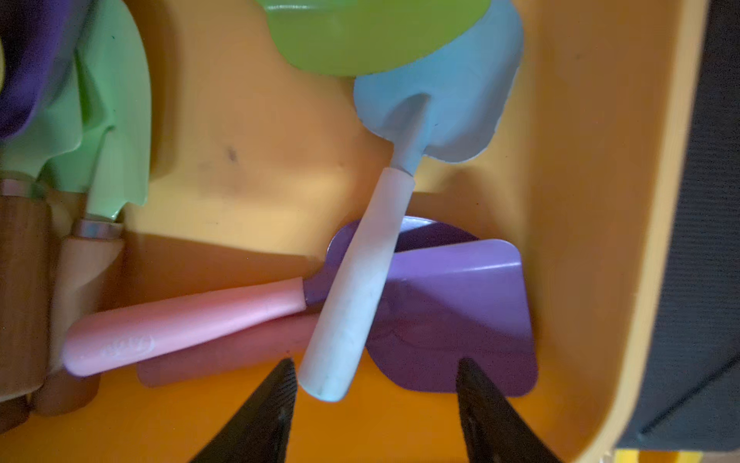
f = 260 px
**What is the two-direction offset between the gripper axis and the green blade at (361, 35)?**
left: 0.6 centimeters and up: 10.7 centimeters

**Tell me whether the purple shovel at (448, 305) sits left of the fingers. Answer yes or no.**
no

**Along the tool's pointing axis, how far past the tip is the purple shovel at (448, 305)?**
approximately 3.9 centimeters

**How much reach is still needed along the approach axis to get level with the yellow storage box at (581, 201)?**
approximately 3.6 centimeters

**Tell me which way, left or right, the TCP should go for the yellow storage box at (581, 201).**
right

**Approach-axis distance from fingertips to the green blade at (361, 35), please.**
approximately 8.3 centimeters

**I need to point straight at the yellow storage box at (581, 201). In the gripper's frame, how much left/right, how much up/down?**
right: 8.4 centimeters and up: 4.8 centimeters

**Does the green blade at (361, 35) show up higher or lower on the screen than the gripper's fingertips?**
higher

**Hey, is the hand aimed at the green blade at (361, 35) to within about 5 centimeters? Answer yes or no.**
no

